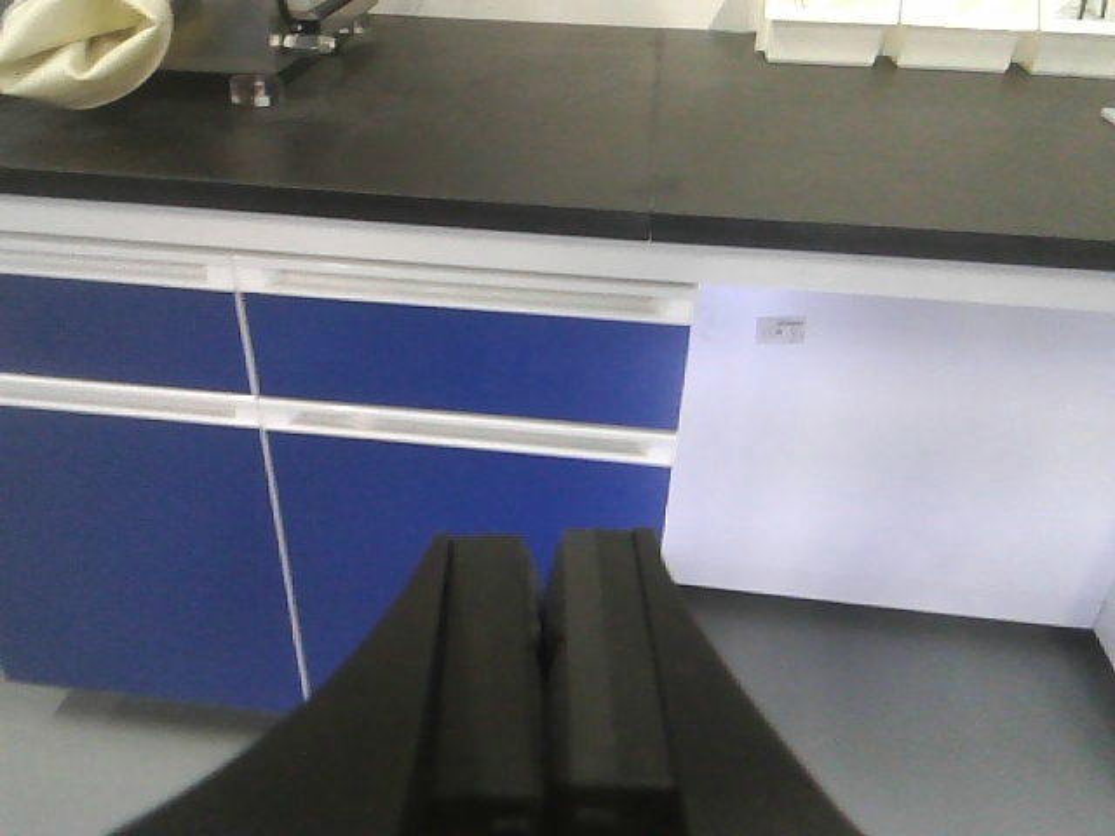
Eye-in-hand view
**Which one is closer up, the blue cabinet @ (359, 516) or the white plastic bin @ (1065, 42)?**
the blue cabinet

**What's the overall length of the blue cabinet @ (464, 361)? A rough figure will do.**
379 millimeters

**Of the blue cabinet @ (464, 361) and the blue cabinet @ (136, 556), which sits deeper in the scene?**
the blue cabinet @ (136, 556)

